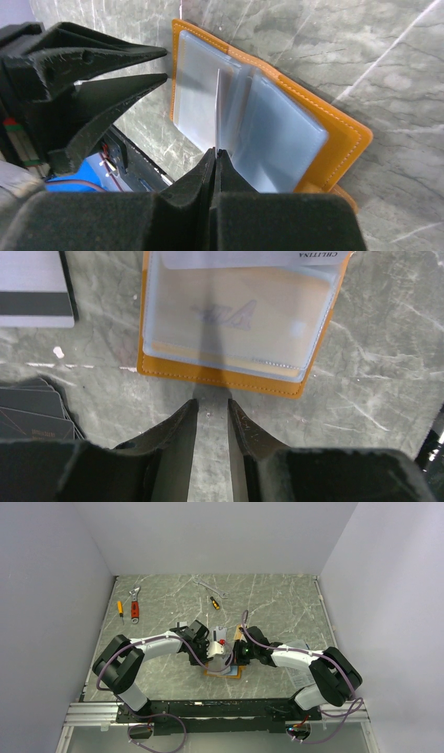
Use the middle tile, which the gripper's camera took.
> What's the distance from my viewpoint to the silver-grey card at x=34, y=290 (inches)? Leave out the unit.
4.7
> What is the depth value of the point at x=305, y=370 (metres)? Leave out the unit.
0.137
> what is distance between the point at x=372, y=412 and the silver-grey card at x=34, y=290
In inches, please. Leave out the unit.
8.7
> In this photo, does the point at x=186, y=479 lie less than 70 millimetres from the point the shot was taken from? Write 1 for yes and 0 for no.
0
